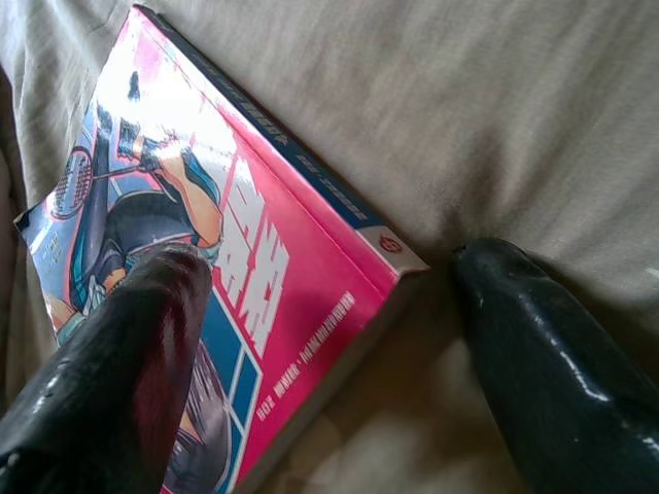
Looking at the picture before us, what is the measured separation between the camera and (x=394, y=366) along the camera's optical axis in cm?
10.5

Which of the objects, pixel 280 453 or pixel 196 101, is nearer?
pixel 280 453

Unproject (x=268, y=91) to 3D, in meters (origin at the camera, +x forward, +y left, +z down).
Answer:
(0.140, 0.020, -0.052)

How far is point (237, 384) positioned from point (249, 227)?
0.05m

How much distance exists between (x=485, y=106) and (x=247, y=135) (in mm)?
69

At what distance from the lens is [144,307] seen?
0.07m

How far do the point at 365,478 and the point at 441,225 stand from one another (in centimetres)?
7.1

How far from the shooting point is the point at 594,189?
0.262ft

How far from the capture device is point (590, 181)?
8.0cm

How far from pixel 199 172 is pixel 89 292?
0.318ft

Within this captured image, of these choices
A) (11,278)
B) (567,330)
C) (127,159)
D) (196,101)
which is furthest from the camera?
(11,278)

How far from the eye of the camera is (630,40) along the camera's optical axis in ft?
0.24

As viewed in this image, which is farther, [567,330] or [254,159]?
[254,159]

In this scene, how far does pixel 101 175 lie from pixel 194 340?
14.8 cm

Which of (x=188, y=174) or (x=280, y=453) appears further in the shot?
(x=188, y=174)

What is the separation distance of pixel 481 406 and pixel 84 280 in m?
0.18

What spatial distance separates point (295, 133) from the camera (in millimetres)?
132

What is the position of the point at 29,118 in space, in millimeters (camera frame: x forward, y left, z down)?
(290, 210, -88)

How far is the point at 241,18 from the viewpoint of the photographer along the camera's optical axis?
0.14 m

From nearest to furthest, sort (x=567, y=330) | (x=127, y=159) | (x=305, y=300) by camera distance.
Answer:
(x=567, y=330), (x=305, y=300), (x=127, y=159)

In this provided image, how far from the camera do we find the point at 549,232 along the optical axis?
0.284ft

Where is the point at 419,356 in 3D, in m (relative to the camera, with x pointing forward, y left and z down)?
(0.102, -0.023, 0.028)

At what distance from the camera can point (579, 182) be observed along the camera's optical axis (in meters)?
0.08
